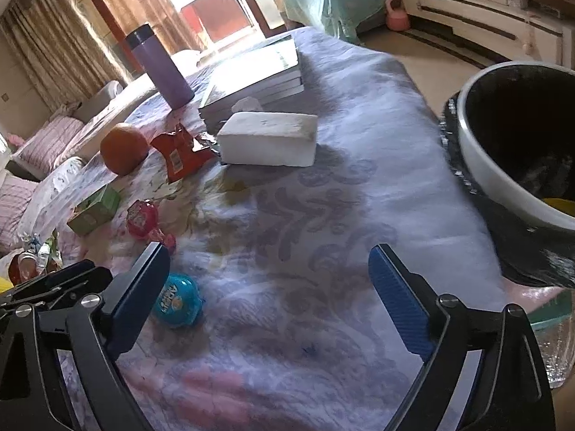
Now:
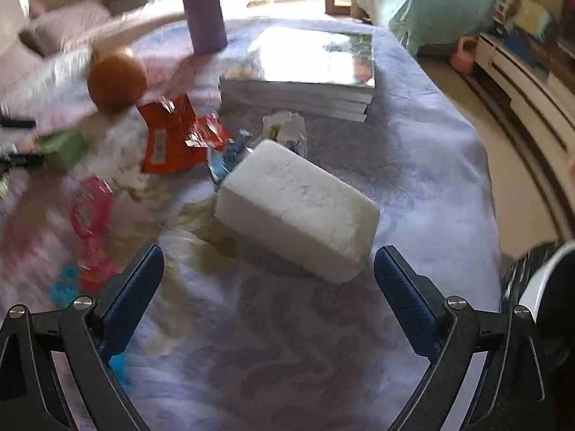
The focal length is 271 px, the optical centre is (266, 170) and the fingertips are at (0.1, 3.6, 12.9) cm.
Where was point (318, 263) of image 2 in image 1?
[291, 157]
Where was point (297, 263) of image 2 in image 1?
[280, 165]
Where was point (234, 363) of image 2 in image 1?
[268, 243]
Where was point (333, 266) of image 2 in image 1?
[299, 152]
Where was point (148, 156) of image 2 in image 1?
[170, 172]
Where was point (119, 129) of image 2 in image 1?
[140, 175]
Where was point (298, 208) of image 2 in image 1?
[261, 129]
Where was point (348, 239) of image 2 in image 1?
[297, 131]
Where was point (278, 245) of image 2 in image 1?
[263, 158]
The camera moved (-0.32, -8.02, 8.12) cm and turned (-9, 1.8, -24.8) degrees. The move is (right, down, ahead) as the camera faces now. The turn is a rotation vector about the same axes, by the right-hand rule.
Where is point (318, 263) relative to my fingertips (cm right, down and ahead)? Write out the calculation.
Same point in image 1: (291, 157)
Lens distortion: small
Corrected for the turn = (291, 157) rotated by (9, -1.8, 24.8) degrees = (295, 125)
Parallax in y = 125 − 263 = -138 px
Pixels from centre = 125 − 170 = -45 px
Depth = (focal length × move down − pixels from centre × move ahead) ÷ parallax = (271 × (-8.02) − (-45) × 8.12) ÷ (-138) = (-2173.42 − (-365.4)) ÷ (-138) = -1808.02 ÷ (-138) = 13.1 cm
Right of the camera ≈ 2.6 cm
Down from the camera ≈ 4.8 cm
From the fingertips = (right, down, depth) − fingertips = (2.6, 4.8, 13.1) − (0.1, 3.6, 12.9) = (2.5, 1.2, 0.2) cm
Between the fingers? maybe
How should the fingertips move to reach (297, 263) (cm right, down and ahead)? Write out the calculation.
Same point in image 1: (280, 165)
Lens distortion: small
Corrected for the turn = (280, 165) rotated by (9, -1.8, 24.8) degrees = (282, 128)
Parallax in y = 128 − 263 = -135 px
Pixels from centre = 128 − 170 = -42 px
Depth = (focal length × move down − pixels from centre × move ahead) ÷ parallax = (271 × (-8.02) − (-42) × 8.12) ÷ (-135) = (-2173.42 − (-341.04)) ÷ (-135) = -1832.38 ÷ (-135) = 13.6 cm
Right of the camera ≈ 1.6 cm
Down from the camera ≈ 4.9 cm
From the fingertips = (right, down, depth) − fingertips = (1.6, 4.9, 13.6) − (0.1, 3.6, 12.9) = (1.5, 1.3, 0.7) cm
Between the fingers? maybe
